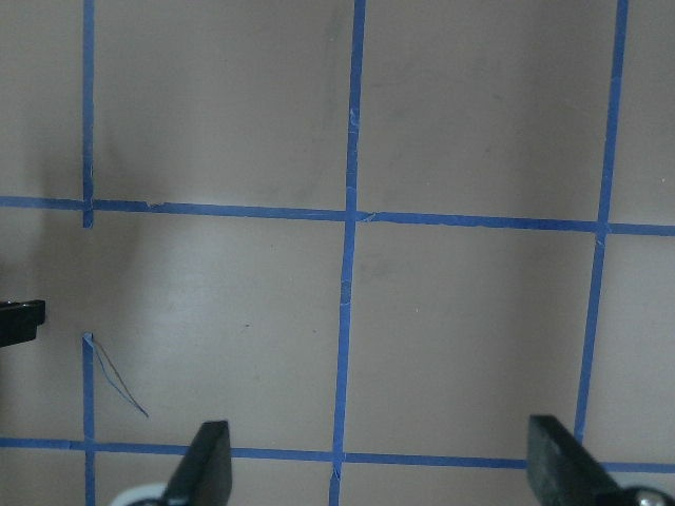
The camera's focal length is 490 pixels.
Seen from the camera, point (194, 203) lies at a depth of 46.1 cm.
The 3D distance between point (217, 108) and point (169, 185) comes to 8.5 cm.
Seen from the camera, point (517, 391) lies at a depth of 48.3 cm.
